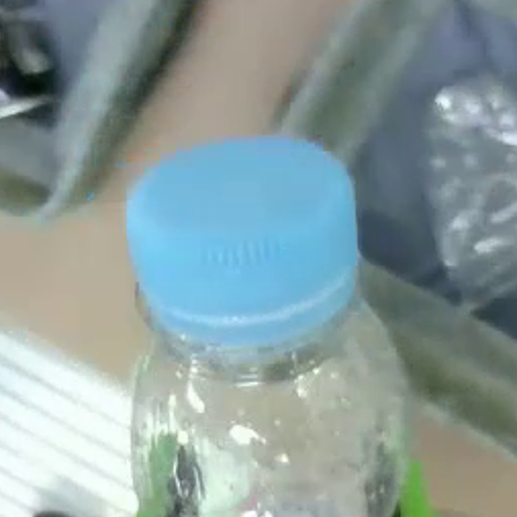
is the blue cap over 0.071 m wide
No
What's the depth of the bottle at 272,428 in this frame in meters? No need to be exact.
0.10 m
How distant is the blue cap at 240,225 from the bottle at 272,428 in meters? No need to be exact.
0.03 m
